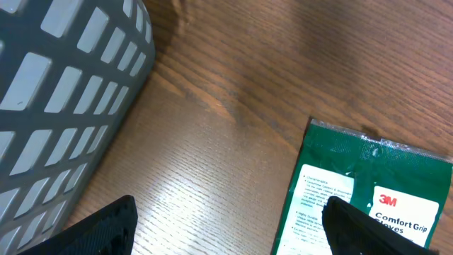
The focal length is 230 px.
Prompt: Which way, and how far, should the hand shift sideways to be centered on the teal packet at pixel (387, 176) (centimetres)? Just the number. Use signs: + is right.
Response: 15.1

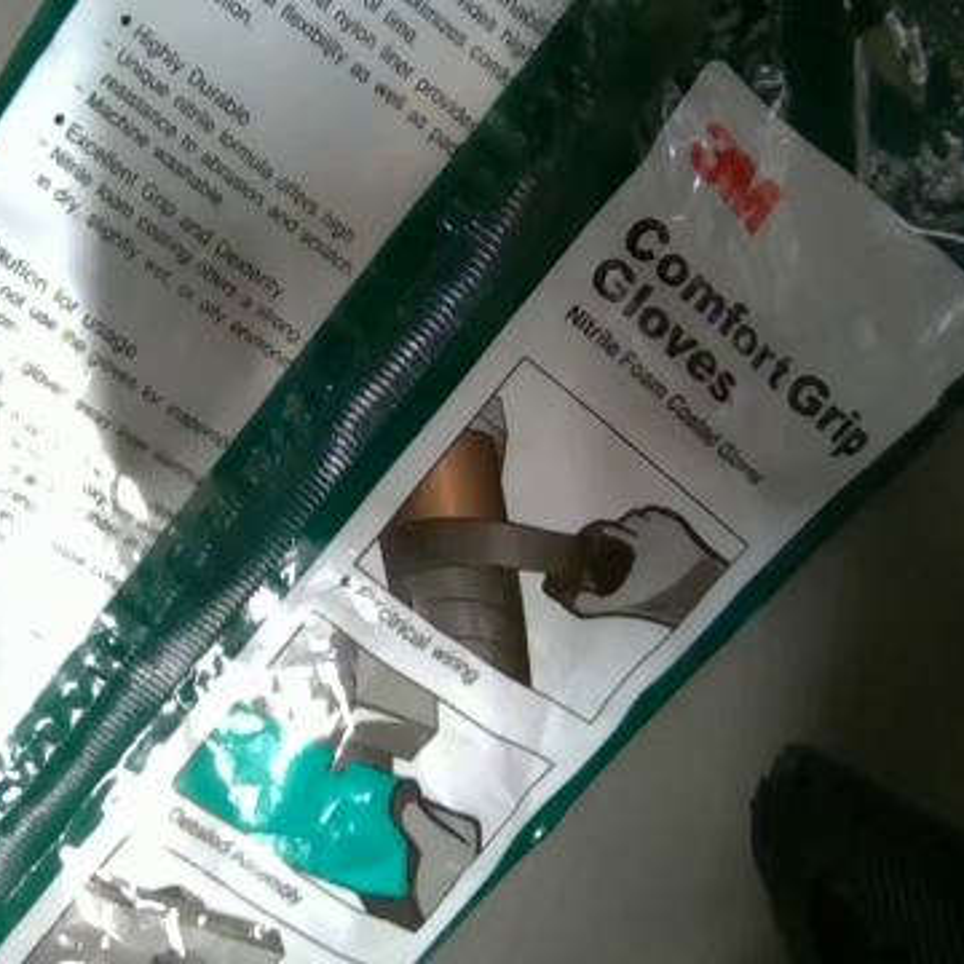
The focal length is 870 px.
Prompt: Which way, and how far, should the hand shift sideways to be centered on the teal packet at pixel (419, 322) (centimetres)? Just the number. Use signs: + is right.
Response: 1.0

